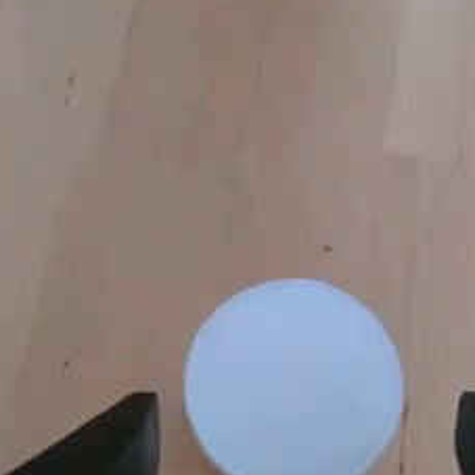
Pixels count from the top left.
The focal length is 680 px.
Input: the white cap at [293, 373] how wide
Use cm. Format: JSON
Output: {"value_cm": 4.3}
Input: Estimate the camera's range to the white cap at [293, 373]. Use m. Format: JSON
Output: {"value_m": 0.135}
